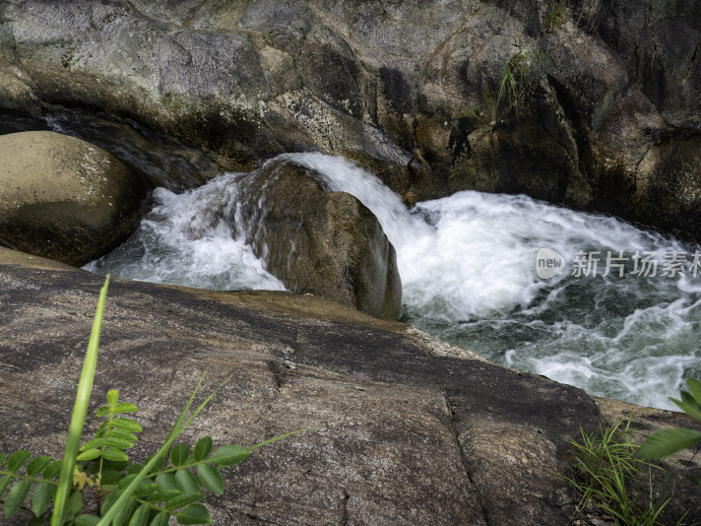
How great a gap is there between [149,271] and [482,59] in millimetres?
4217

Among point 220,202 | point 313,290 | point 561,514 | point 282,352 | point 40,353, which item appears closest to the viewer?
point 561,514

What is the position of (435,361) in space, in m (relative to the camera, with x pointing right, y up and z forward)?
(0.43, -0.50, 2.89)

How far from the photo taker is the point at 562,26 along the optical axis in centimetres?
628

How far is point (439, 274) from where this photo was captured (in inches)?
237

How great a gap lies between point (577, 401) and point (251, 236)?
380cm

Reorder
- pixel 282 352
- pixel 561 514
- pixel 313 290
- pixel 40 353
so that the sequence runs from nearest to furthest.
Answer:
1. pixel 561 514
2. pixel 40 353
3. pixel 282 352
4. pixel 313 290

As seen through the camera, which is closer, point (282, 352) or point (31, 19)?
point (282, 352)

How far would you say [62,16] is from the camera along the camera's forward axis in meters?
6.72

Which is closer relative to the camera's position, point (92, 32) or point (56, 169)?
point (56, 169)

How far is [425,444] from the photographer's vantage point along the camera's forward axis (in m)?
1.97

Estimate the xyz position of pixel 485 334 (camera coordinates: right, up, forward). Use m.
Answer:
(1.24, -0.66, 5.24)

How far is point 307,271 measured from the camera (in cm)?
482

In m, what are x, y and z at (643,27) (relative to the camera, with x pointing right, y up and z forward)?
(3.08, 2.48, 5.97)

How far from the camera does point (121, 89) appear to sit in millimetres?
6550

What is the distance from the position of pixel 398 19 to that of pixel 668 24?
9.46 ft

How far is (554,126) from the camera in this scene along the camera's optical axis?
251 inches

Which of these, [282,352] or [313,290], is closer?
[282,352]

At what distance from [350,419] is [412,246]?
4.51 meters

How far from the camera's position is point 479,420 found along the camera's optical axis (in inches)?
88.6

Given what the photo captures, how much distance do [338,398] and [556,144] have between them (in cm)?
523

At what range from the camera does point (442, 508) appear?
1695 millimetres

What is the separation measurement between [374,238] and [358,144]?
2168mm
